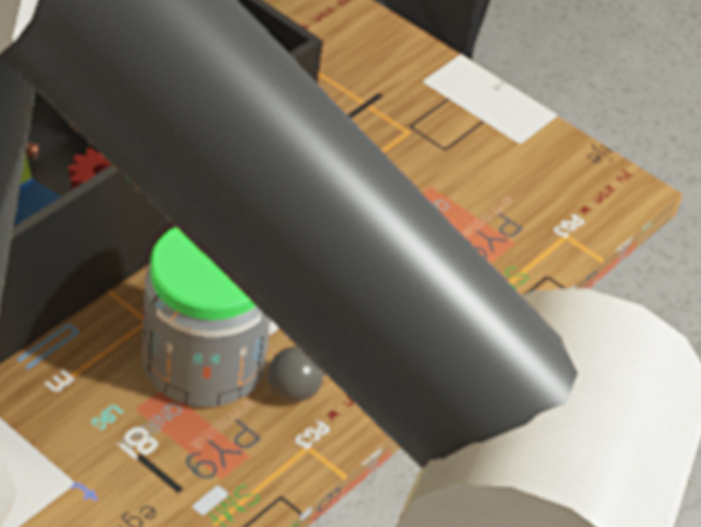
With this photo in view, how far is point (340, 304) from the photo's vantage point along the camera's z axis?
669mm

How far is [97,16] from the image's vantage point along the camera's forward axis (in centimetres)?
63.0

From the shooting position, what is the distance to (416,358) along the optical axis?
67.7 cm

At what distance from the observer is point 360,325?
672mm

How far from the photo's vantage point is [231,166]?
650 mm

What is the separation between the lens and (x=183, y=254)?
1.217 m

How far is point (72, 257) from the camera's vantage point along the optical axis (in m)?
1.261

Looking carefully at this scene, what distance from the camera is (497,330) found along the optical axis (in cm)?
68.6
